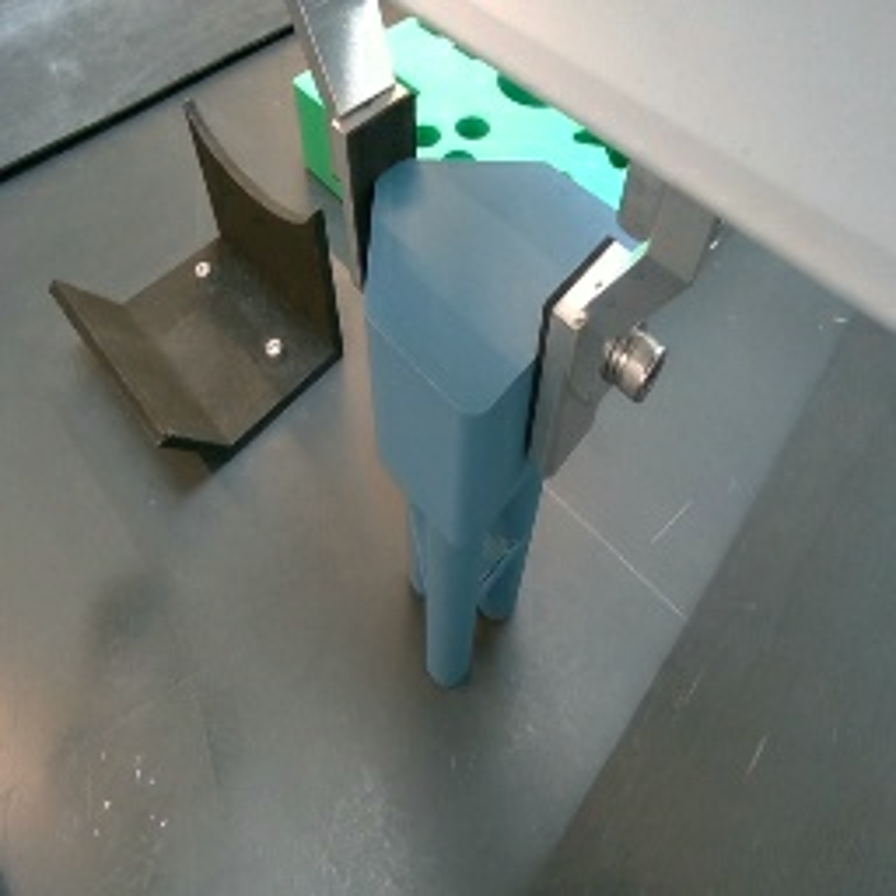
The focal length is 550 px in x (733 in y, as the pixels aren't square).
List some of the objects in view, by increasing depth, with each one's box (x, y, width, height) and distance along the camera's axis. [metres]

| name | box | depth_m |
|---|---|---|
| black curved bracket | [49, 102, 294, 350] | 0.313 |
| green block with holes | [294, 18, 332, 188] | 0.353 |

